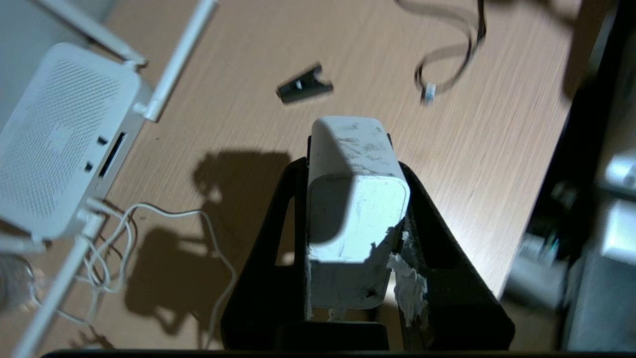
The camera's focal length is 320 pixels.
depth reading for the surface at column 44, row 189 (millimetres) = 361
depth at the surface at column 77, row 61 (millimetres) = 372
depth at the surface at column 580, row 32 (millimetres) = 366
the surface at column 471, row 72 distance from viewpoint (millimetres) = 372
